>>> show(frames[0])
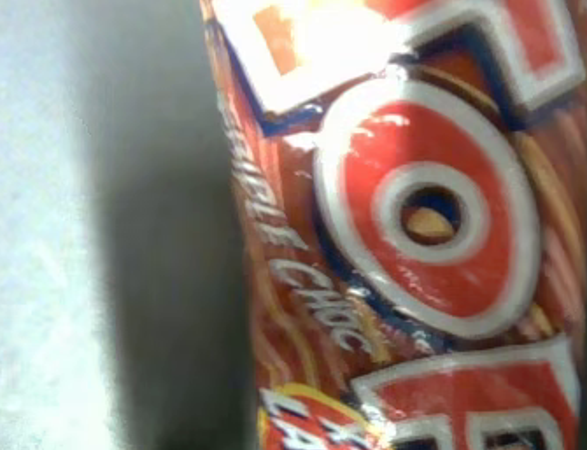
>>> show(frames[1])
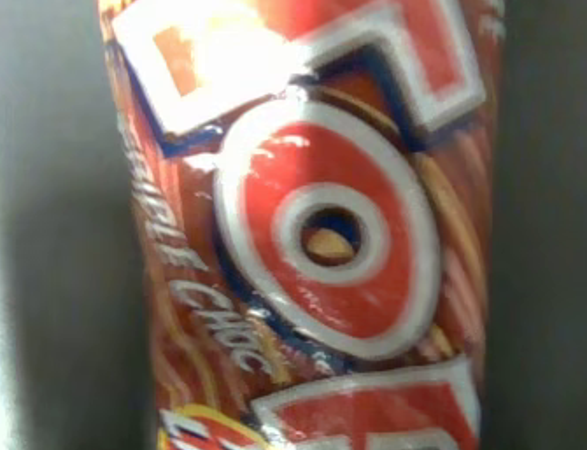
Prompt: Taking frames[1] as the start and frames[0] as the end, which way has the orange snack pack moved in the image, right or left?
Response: right

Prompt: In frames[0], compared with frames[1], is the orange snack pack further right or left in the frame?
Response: right

